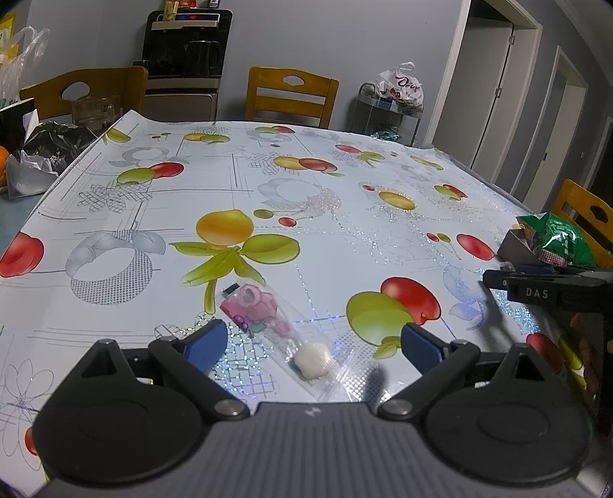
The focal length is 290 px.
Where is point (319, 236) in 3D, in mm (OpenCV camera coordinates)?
(8, -18, 270)

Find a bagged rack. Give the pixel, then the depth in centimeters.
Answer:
[390,110], 128.2 centimeters

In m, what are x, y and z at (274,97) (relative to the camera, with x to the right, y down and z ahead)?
(-0.175, -0.767, 1.221)

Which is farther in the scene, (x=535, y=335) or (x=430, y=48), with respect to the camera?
(x=430, y=48)

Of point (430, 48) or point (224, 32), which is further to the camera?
point (430, 48)

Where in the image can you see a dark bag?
(53, 147)

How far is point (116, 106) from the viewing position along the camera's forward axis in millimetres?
391

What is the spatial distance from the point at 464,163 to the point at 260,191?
2603 millimetres

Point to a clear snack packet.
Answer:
(277,332)

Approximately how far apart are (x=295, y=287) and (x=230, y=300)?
1.96 inches

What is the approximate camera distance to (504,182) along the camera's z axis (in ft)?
6.904

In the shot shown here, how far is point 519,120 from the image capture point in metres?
1.715

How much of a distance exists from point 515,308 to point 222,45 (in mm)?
1429

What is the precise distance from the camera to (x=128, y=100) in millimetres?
478

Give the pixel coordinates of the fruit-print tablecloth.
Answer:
(307, 199)

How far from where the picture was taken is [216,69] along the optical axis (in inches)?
41.93

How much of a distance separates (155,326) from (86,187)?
249 mm

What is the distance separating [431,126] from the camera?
1634 mm

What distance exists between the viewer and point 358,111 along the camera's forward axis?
142.6 cm

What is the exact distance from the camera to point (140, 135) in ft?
1.435
